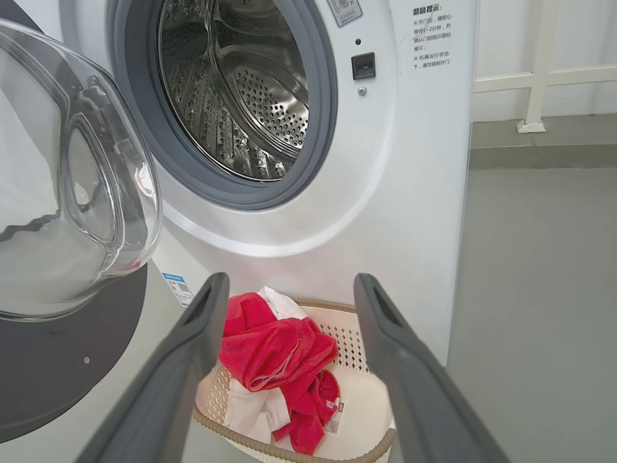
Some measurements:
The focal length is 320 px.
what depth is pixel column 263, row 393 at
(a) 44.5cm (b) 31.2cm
(a) 44.5cm

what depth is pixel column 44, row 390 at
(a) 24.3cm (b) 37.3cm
(a) 24.3cm

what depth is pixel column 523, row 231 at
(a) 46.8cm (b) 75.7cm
(b) 75.7cm

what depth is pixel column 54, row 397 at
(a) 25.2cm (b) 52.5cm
(a) 25.2cm

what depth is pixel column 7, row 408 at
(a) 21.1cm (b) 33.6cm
(a) 21.1cm

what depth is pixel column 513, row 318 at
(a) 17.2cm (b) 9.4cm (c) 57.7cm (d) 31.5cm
(c) 57.7cm

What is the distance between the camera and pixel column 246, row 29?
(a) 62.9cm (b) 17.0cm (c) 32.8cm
(a) 62.9cm

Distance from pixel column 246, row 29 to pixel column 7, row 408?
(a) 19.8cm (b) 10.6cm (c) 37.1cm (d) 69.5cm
(d) 69.5cm

